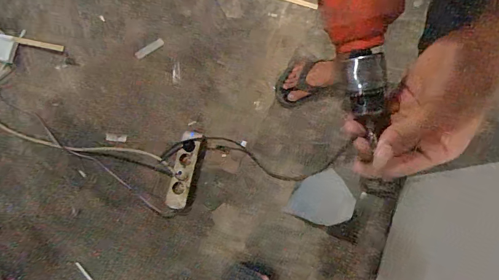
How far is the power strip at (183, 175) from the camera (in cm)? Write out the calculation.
Endpoints: (193, 131), (174, 209)
Real size ~ 25.0 cm
Size in the image = sqrt((193 - 174)**2 + (209 - 131)**2) = 80 px
Focal length ~ 340 px
Depth = focal length * real size / size in the image = 340 * 25.0 / 80 = 106.2 cm
